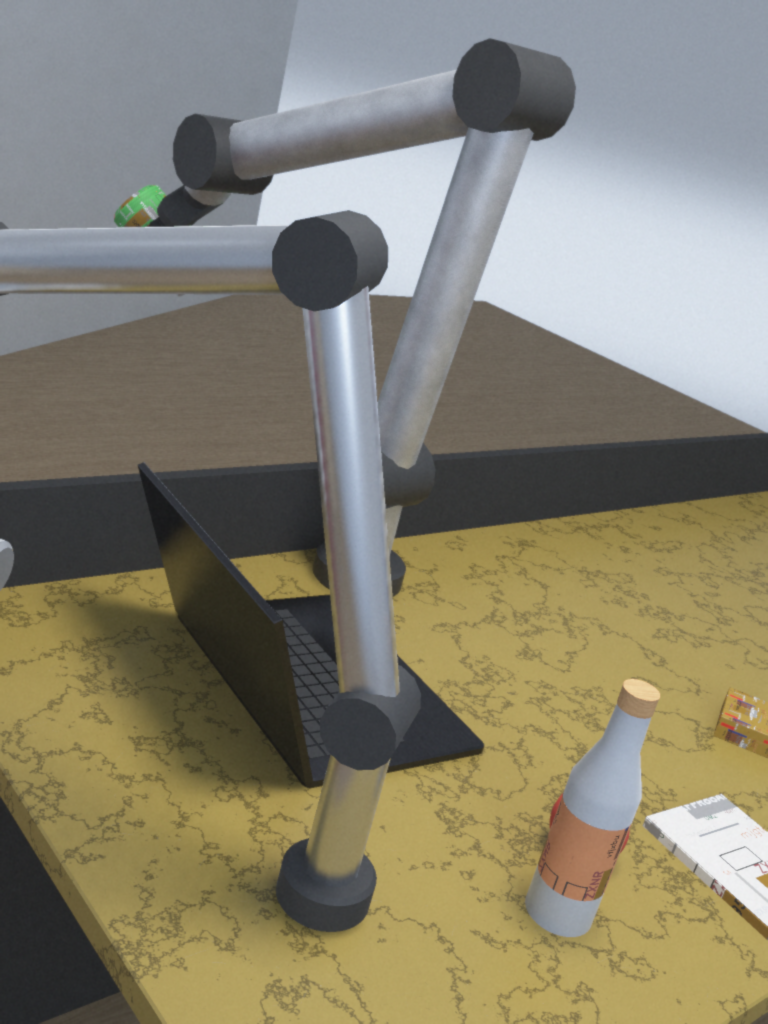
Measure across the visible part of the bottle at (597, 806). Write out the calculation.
Real size ~ 5.8 cm
Opposite edges: (563, 794), (632, 819)
Size in pixels = sqrt((632 - 563)**2 + (819 - 794)**2) = 73 px
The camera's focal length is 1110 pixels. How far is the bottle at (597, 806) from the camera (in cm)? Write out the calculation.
Distance from the camera = focal length * real size / size in pixels = 1110 * 5.8 / 73 = 88.2 cm
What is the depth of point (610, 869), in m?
0.925
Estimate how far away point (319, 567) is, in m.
1.426
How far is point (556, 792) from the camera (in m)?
1.131
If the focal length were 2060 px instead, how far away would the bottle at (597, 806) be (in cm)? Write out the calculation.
Distance from the camera = focal length * real size / size in pixels = 2060 * 5.8 / 73 = 163.7 cm
